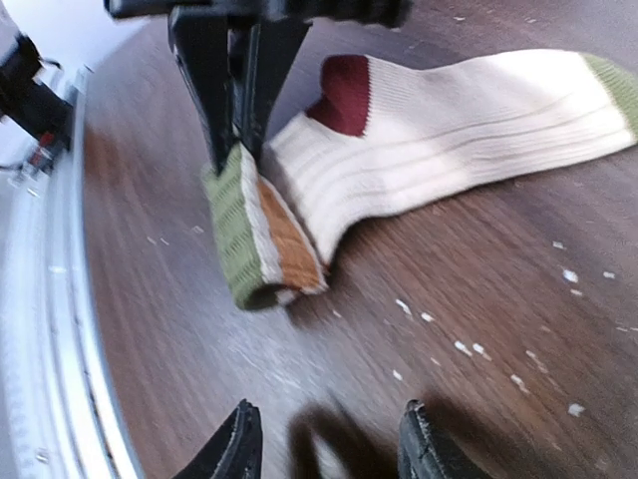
end effector lateral offset to the sock at pixel (x=397, y=139) ... 3.0 cm to the right
the sock at pixel (x=397, y=139) forward distance from tips along the gripper's pointing direction ... 8.2 cm
gripper-frame vertical shift to the sock at pixel (x=397, y=139) ... 7.0 cm up
